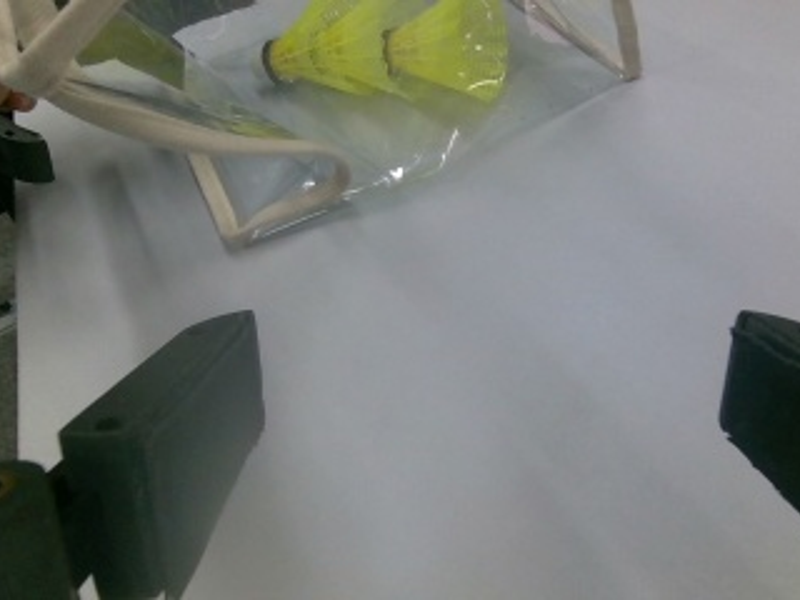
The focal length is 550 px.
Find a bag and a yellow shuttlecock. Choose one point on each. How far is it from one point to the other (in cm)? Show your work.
Bag: at (323, 98), depth ~ 34.1 cm
Yellow shuttlecock: at (448, 46), depth ~ 29.7 cm
Gap across the image ~ 7.9 cm
Depth gap = 34.1 - 29.7 = 4.4 cm
Distance = sqrt(gap across the image**2 + depth gap**2) = sqrt(7.9**2 + 4.4**2) = 9.0 cm
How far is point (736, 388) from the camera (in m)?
0.092
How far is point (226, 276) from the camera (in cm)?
26.6
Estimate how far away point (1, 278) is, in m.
1.279
